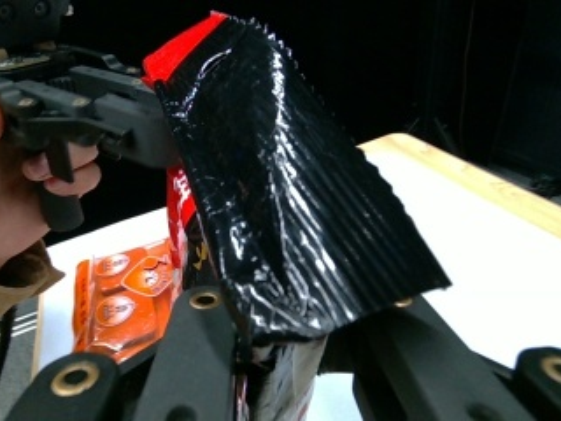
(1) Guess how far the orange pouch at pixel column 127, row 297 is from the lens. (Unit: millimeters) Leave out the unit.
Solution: 353
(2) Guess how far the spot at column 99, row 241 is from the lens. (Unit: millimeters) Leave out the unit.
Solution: 462
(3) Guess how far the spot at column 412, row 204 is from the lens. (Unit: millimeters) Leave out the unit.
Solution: 468
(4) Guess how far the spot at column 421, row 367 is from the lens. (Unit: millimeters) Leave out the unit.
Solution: 60
